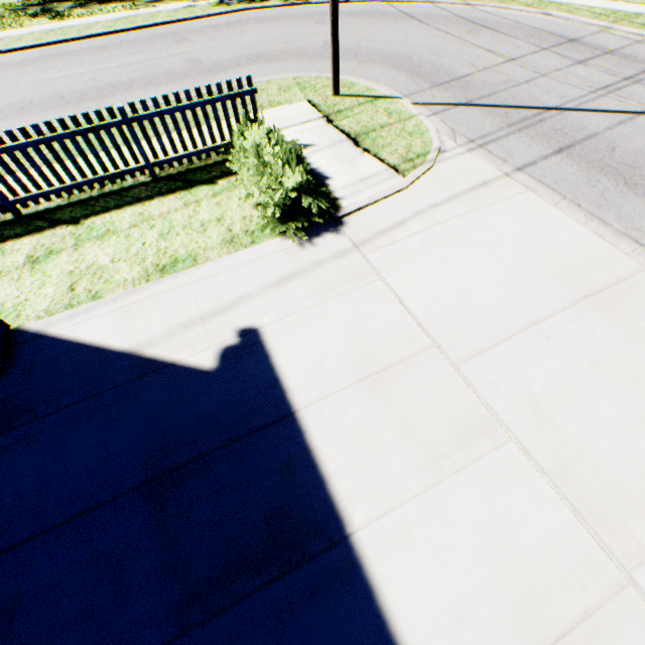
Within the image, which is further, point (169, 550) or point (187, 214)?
point (187, 214)

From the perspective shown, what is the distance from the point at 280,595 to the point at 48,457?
2768 mm

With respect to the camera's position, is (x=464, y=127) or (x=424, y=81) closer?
(x=464, y=127)

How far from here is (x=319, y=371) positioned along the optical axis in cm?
381

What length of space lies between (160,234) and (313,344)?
3495 millimetres

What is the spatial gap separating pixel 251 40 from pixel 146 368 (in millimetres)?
13314

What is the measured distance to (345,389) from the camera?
12.0ft

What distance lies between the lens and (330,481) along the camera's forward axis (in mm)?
3121

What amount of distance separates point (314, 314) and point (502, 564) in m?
3.11

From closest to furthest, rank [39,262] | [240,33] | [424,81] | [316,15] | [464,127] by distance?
[39,262]
[464,127]
[424,81]
[240,33]
[316,15]

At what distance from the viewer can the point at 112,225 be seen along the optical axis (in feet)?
18.7

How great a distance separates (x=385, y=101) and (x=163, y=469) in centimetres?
890

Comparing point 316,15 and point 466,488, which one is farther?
point 316,15

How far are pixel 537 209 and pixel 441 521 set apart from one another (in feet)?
16.5

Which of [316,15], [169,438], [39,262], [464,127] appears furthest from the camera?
[316,15]

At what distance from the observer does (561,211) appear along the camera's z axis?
5.24 metres

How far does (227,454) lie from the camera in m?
3.32

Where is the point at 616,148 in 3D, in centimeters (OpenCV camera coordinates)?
(573, -339, 629)

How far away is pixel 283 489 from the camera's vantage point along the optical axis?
310cm

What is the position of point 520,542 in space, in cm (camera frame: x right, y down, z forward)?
(170, 189, 277)

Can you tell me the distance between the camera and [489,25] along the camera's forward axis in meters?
11.4

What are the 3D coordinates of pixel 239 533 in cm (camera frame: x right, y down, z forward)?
(-75, 190, 291)

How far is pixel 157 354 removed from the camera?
407cm
